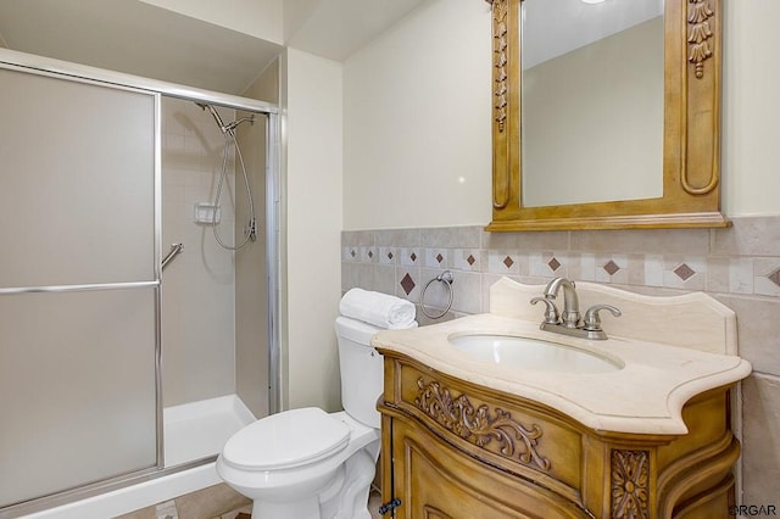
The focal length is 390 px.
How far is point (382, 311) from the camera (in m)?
1.48
